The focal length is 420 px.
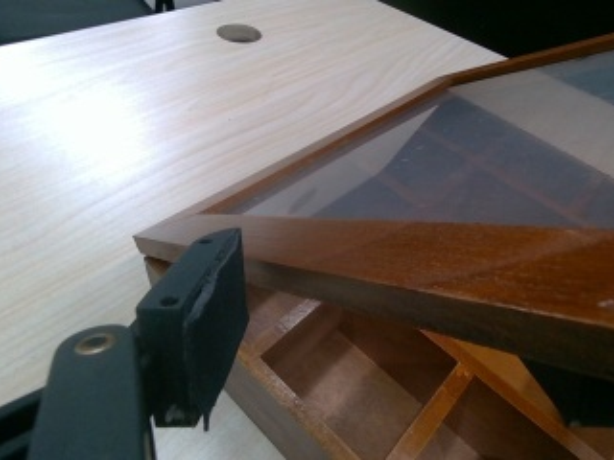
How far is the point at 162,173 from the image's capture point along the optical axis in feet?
0.98

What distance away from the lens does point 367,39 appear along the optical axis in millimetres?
499

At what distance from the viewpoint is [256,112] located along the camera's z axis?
0.36m

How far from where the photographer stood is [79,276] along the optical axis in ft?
0.77

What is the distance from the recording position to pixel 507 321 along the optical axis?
0.195ft

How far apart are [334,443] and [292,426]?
1.9 cm

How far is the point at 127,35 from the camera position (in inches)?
17.00

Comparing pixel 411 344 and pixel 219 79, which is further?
pixel 219 79

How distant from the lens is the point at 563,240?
0.223ft

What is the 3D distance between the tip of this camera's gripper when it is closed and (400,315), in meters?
0.04

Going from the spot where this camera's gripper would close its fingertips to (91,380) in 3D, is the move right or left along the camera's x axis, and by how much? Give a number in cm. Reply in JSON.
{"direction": "left", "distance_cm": 4.5}

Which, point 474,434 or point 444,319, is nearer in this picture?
point 444,319

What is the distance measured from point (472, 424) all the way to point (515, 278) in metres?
0.16

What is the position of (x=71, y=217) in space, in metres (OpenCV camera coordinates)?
(-0.144, -0.008, 0.262)

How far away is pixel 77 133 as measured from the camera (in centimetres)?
31.8

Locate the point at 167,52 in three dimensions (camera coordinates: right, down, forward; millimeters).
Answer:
(-137, -175, 417)

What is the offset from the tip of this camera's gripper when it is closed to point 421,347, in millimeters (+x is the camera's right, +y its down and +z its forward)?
(35, 45, 68)

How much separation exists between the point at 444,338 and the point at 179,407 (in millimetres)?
128

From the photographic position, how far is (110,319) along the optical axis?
0.719ft

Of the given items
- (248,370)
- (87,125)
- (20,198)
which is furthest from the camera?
(87,125)

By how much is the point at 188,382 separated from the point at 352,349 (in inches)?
6.19

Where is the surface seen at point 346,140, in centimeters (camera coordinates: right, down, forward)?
(2.5, -5.6, 26.2)

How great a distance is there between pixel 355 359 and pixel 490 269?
158 millimetres

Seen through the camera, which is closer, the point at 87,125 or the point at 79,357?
the point at 79,357

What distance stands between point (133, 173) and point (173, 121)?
6.7 cm

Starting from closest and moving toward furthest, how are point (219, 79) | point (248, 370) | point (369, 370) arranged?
point (248, 370) < point (369, 370) < point (219, 79)

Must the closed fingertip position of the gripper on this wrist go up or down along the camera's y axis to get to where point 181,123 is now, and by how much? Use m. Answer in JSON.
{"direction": "up", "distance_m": 0.093}
